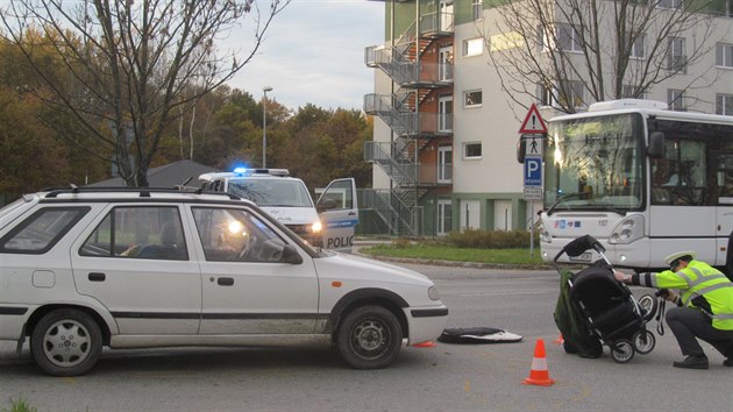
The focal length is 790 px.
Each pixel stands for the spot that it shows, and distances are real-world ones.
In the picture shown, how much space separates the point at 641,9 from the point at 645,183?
9.77 meters

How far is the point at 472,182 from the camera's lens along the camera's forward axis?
4488 cm

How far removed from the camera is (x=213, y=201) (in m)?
7.46

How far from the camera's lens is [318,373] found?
7395 millimetres

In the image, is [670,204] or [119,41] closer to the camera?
[119,41]

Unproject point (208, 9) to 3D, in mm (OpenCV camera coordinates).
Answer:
(-2357, -2931, 11875)

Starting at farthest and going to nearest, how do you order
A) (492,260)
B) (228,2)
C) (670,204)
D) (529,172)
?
(492,260) → (529,172) → (670,204) → (228,2)

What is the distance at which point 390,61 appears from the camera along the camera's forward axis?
4862cm

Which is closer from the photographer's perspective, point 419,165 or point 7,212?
point 7,212

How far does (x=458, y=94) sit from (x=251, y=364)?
129ft

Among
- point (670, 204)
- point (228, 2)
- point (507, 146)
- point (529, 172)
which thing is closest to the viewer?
point (228, 2)

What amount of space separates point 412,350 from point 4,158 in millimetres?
42784

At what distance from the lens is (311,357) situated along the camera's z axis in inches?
319

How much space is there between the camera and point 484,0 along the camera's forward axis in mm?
42812

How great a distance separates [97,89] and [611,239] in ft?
30.3

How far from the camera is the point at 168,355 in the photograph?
323 inches

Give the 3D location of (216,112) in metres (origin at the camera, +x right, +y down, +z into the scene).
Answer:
(-14.81, -9.28, 78.69)

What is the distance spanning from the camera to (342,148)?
75938 millimetres

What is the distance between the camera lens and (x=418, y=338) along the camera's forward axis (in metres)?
7.53

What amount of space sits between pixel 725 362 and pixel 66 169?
48266 mm

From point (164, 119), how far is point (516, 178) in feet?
105

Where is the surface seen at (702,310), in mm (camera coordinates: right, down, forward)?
(3300, 1024, 7809)
